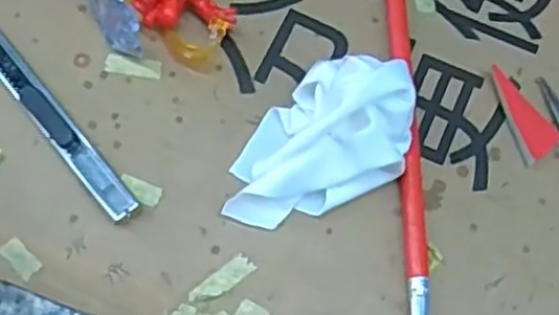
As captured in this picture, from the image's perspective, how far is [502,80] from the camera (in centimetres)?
29.5

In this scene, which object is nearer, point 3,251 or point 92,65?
point 3,251

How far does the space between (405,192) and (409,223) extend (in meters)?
0.012

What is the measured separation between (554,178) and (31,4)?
8.28 inches

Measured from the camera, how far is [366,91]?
24.6cm

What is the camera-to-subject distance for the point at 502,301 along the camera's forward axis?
0.262m

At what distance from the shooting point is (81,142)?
0.269 m

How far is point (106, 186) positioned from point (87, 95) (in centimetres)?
3.9

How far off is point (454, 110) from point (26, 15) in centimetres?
17.0

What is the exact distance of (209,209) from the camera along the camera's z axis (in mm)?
269

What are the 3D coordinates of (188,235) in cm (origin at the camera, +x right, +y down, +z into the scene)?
(-3.2, 2.8, 26.6)

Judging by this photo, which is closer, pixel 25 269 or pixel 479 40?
pixel 25 269

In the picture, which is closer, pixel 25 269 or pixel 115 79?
pixel 25 269

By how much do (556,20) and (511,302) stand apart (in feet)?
0.392

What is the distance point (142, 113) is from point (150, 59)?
2.3 cm

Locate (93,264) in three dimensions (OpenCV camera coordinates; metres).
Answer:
(-0.065, 0.037, 0.263)

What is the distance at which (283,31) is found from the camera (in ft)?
0.981

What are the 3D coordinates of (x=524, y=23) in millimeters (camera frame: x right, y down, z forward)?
(99, -54, 306)

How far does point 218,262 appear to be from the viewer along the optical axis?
263 millimetres

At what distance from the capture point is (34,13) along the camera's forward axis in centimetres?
29.5

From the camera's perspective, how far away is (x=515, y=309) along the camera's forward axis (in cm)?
26.1
